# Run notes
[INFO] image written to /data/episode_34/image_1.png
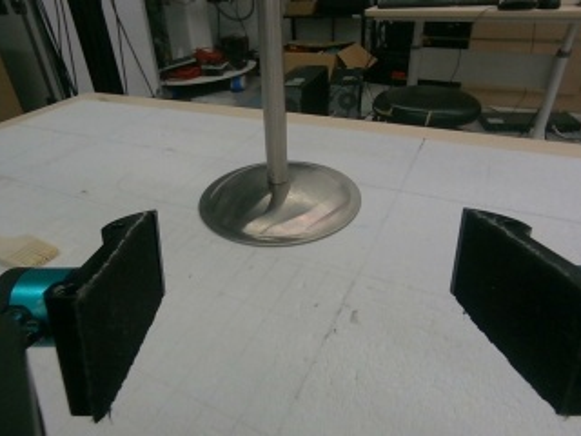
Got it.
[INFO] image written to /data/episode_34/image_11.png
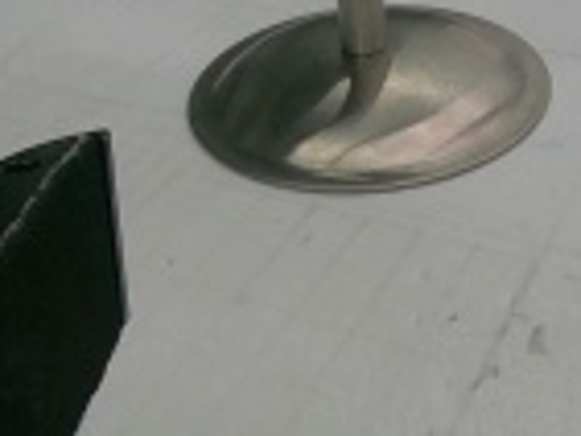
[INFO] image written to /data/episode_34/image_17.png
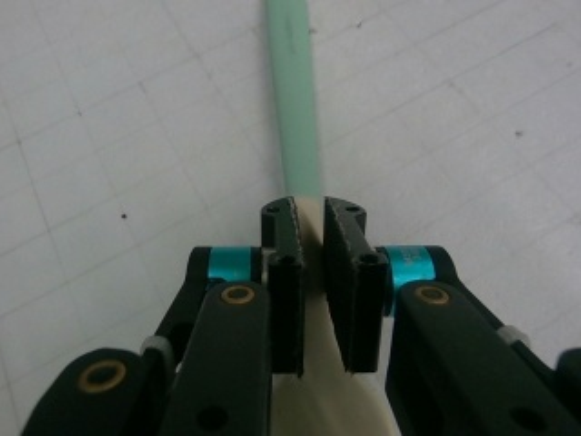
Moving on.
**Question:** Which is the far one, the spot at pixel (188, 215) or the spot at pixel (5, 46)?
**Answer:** spot at pixel (5, 46)

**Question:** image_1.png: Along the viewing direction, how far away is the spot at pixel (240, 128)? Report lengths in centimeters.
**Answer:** 52.7

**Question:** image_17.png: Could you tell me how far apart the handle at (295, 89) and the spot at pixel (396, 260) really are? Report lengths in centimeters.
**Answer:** 8.3

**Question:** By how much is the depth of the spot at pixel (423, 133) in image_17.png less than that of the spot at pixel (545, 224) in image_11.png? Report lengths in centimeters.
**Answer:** 15.4

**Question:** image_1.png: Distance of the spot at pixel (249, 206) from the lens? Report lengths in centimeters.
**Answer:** 34.6

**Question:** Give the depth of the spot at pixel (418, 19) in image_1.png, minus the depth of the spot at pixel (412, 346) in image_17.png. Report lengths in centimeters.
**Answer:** 140.3

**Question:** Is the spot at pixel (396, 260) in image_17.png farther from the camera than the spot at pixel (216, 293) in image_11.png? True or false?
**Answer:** False.

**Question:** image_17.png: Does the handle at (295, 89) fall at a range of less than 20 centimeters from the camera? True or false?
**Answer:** True.

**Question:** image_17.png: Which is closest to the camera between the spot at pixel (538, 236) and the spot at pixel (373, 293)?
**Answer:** spot at pixel (373, 293)

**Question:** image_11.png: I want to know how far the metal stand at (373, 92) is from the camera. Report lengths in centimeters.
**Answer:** 34.8

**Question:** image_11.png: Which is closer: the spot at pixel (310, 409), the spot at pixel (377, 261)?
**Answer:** spot at pixel (310, 409)

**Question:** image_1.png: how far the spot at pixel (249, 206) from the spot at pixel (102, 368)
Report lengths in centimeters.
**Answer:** 28.3

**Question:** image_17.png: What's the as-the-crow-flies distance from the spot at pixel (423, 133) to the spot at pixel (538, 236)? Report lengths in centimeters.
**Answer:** 4.6

